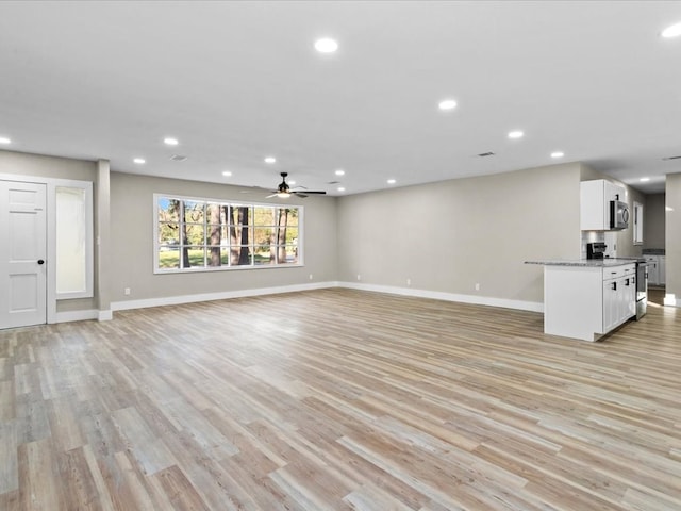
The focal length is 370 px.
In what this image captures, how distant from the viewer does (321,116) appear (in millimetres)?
4070

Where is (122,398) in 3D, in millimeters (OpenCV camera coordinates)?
(-1794, 1180, 3016)

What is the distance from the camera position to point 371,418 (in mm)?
2631

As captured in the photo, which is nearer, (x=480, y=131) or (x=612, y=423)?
(x=612, y=423)

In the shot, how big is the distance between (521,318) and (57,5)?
263 inches

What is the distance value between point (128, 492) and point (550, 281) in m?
5.17

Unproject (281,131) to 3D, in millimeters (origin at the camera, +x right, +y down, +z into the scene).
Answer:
(-741, -1555, 4590)

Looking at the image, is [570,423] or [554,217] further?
[554,217]

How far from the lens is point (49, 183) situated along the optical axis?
19.4ft

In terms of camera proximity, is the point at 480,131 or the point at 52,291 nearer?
the point at 480,131

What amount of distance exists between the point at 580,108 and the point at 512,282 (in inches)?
159

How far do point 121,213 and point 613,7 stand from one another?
778 centimetres

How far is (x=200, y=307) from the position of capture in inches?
296

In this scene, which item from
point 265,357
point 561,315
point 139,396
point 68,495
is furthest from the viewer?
point 561,315

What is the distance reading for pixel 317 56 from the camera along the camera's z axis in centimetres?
275

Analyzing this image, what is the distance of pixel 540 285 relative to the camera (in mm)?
6797

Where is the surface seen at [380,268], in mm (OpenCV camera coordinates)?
(1064, 355, 9758)

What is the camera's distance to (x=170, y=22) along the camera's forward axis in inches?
91.1

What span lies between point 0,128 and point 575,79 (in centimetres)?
627

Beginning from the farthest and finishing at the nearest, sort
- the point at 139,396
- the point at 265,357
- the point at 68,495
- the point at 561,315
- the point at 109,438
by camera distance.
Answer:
the point at 561,315
the point at 265,357
the point at 139,396
the point at 109,438
the point at 68,495

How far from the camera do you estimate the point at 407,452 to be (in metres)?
2.20

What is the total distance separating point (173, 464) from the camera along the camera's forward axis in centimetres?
209

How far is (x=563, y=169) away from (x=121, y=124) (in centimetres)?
689
